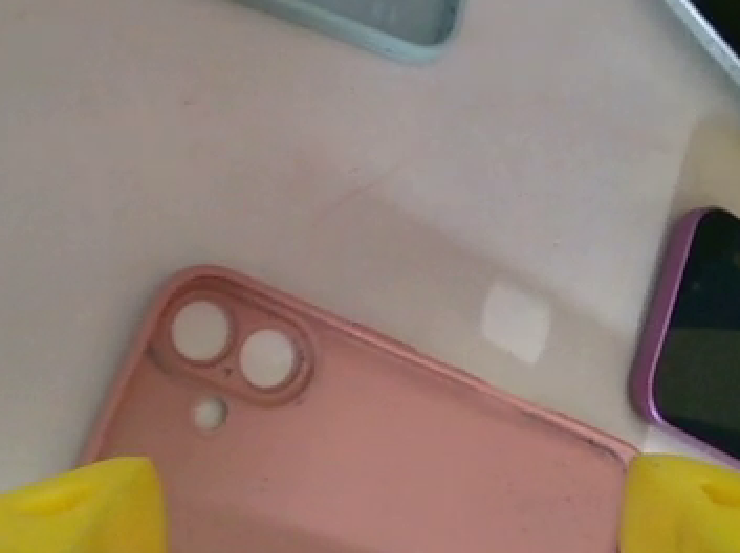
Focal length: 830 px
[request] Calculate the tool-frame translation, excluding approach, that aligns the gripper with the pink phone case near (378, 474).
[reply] Left by 0.2 cm, then down by 8.0 cm.
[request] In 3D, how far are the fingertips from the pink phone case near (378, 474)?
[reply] 11.6 cm.
